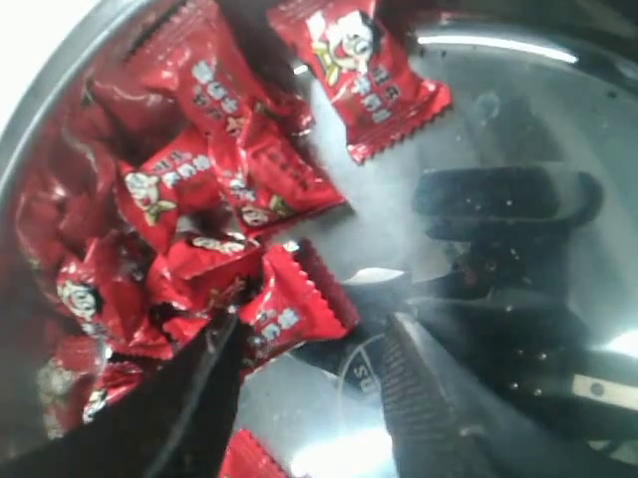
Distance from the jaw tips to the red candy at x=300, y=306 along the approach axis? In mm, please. 6 millimeters.
